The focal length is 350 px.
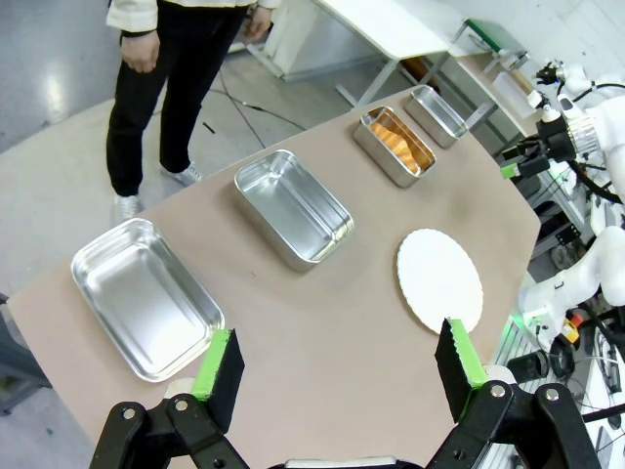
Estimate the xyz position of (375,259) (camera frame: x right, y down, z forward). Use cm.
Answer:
(11.5, 3.6, 63.7)

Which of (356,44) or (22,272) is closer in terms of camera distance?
(22,272)

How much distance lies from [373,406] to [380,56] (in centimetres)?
290.3

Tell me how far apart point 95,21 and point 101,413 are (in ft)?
7.70

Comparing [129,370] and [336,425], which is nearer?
[129,370]

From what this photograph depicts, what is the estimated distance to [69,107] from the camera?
135.0 cm

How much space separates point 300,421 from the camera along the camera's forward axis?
17.51 inches

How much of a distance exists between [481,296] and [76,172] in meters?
1.52

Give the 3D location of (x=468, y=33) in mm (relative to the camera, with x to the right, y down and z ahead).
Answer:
(1005, -1328, 1858)

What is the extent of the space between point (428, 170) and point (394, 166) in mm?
108

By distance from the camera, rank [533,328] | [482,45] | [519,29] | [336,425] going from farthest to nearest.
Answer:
1. [519,29]
2. [482,45]
3. [533,328]
4. [336,425]

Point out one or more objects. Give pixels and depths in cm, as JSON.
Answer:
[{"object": "bread", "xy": [396, 144], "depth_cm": 75.7}]

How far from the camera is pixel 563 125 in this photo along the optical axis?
518 mm

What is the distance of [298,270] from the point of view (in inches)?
21.24

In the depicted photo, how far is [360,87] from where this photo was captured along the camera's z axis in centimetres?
244.2

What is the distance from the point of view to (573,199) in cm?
151.1

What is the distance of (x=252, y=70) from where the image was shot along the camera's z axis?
6.623 feet

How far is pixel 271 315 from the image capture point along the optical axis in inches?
19.72
